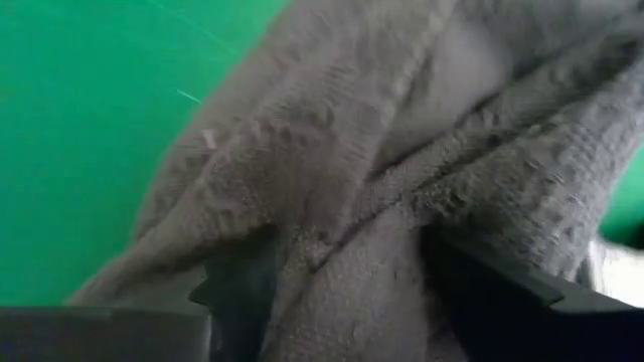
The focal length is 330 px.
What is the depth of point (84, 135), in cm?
12.1
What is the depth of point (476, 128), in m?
0.101
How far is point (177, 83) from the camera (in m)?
0.126
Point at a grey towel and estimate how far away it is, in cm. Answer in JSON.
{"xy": [410, 112], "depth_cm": 10.2}
